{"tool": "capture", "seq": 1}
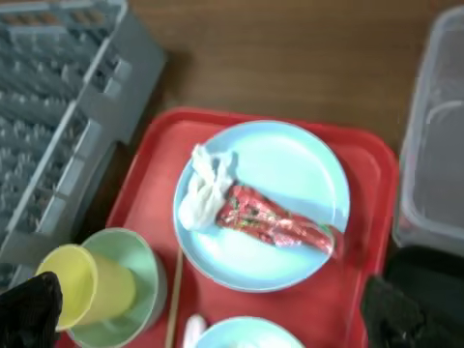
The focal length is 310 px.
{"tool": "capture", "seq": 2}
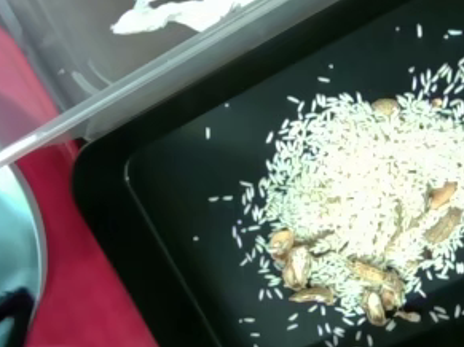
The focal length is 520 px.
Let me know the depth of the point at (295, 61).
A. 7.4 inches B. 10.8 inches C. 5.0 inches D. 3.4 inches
B

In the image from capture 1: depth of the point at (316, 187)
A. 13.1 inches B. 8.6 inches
A

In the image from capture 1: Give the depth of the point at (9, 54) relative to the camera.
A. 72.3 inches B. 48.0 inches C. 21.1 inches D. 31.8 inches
C

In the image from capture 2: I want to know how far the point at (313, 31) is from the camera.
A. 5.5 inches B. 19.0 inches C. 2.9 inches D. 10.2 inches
D

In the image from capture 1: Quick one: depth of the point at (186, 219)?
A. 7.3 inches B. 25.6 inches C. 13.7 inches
C

